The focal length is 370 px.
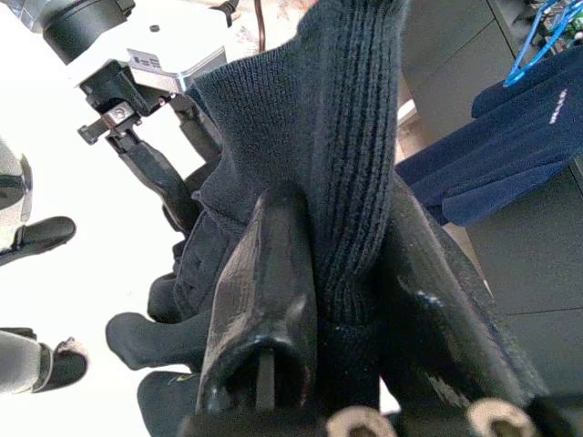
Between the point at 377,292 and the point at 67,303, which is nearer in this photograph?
the point at 377,292

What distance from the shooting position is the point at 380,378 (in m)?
0.064

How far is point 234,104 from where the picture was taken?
0.104 metres

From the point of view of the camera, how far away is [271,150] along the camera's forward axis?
106 millimetres

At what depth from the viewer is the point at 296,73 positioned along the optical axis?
85 millimetres

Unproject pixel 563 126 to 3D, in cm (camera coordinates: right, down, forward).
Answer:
(46.2, -14.8, 62.5)

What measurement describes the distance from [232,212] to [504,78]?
98.4 cm

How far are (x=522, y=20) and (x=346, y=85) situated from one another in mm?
1148

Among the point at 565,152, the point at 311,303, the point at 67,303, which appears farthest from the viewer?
the point at 67,303

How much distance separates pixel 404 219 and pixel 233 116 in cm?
6.3

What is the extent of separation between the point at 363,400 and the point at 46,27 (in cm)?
21.4

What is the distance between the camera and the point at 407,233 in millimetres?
62

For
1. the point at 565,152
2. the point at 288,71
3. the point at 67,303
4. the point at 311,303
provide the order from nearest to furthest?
the point at 311,303 → the point at 288,71 → the point at 565,152 → the point at 67,303

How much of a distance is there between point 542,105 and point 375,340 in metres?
0.857

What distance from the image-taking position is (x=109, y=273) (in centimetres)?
82.4

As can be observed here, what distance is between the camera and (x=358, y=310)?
62mm

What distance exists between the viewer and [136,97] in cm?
18.9

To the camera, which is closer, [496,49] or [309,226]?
[309,226]

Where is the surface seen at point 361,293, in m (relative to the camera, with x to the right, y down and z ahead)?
(0.012, 0.014, 0.062)

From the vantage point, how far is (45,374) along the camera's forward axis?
1.740ft

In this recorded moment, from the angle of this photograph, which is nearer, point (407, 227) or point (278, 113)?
point (407, 227)

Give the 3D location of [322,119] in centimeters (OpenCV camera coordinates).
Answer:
(0.5, -1.6, 6.2)

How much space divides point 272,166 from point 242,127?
1.4 centimetres
